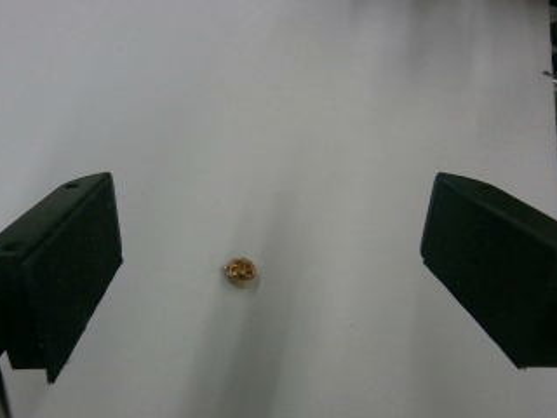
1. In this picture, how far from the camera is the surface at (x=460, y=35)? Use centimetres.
24.8
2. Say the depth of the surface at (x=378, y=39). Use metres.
0.236
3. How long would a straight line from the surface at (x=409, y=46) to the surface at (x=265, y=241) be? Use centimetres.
15.7
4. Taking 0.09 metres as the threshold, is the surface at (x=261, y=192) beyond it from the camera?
yes
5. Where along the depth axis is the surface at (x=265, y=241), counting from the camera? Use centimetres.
17.4
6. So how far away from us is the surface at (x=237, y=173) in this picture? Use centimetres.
18.5
